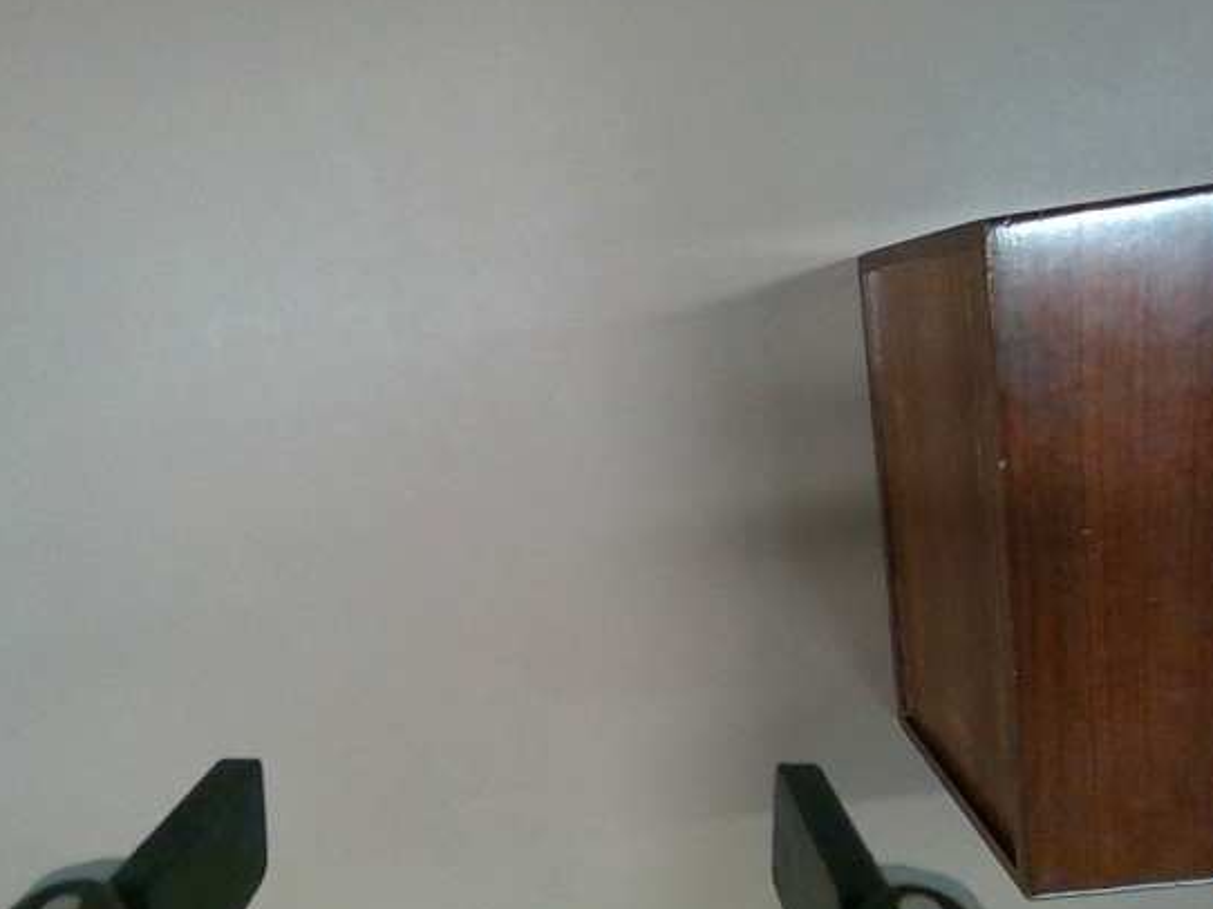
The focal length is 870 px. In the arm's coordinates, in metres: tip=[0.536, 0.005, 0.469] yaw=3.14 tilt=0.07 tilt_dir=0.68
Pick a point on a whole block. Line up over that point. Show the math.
Whole block: pixel (1075, 361)
Where the gripper would land: (597, 479)
Error right in the image ≈ 0.229 m
Error up in the image ≈ 0.080 m
Image right, in the arm's axes = (cos(yaw), sin(yaw)) = (cos(3.14), sin(3.14)) = (-1.000, 0.002)
Image up, in the arm's axes = (-sin(yaw), cos(yaw)) = (-0.002, -1.000)
Move = error right × image right + error up × image up = 0.229 × (-1.000, 0.002) + 0.080 × (-0.002, -1.000) = (-0.229, -0.080) m
New position = tip + move = (0.536, 0.005) + (-0.229, -0.080) = (0.307, -0.075) m
Length of the move = √((-0.229)² + (-0.080)²) = 0.243 m
Lined up before moving (within 0.02 m)? 0.243 ≥ 0.02, so no
